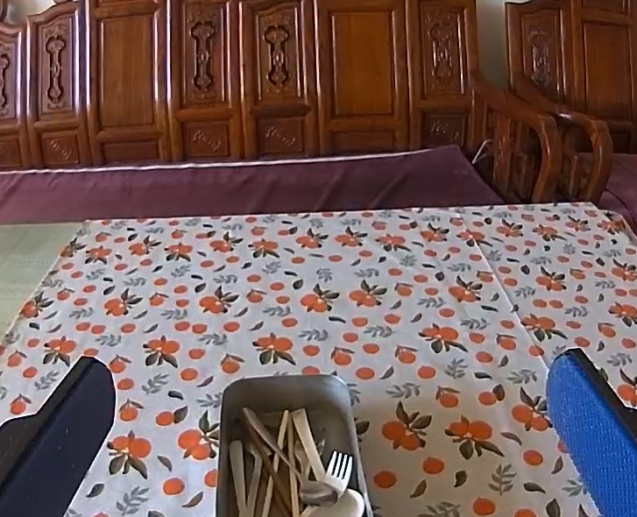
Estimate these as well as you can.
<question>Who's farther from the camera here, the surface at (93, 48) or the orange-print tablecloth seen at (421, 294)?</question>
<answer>surface at (93, 48)</answer>
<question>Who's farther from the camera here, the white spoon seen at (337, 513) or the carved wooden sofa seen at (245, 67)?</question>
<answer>carved wooden sofa</answer>
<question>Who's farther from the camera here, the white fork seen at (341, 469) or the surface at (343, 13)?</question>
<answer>surface at (343, 13)</answer>
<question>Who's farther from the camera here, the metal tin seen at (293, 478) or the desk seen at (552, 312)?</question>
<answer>desk</answer>
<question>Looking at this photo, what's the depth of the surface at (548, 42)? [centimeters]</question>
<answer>147.2</answer>
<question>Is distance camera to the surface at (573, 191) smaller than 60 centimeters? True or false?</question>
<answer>false</answer>
